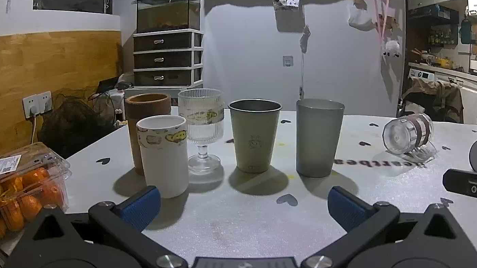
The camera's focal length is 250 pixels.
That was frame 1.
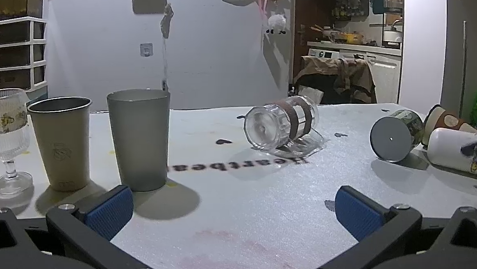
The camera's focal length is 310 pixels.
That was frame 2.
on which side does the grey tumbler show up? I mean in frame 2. left
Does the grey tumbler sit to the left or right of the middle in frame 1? right
